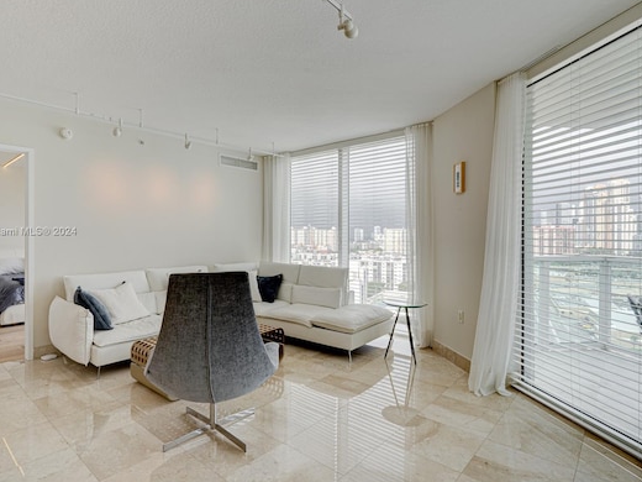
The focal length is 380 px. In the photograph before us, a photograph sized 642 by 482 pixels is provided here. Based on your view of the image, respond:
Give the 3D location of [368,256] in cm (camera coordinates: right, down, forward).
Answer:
(65, 21, 521)

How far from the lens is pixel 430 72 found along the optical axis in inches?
119

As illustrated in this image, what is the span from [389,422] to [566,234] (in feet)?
6.01

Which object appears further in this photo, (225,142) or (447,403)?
(225,142)

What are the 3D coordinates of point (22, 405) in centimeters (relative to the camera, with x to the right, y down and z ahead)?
(-226, 125, 283)

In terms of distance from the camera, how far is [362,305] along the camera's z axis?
4574 mm

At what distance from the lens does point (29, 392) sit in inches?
121

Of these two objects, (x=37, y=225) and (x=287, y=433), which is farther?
(x=37, y=225)

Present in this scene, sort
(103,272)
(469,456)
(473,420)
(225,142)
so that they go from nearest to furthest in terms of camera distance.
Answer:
(469,456) → (473,420) → (103,272) → (225,142)

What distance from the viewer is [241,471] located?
6.90ft

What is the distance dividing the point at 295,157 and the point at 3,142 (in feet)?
11.9

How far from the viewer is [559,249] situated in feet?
9.12

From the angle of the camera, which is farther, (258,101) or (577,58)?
(258,101)

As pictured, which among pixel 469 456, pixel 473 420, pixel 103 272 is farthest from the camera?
pixel 103 272

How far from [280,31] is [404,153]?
279cm

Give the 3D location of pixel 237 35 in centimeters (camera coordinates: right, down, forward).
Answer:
(-55, -134, 241)

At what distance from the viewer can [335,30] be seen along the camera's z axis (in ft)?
7.77

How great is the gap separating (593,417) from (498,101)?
245 cm

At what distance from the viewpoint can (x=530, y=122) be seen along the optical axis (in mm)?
3045

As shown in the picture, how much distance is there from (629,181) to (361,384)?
2.47 m

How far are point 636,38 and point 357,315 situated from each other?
10.2 ft

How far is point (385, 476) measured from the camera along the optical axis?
6.83 ft

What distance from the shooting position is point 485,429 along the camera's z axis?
2.58m
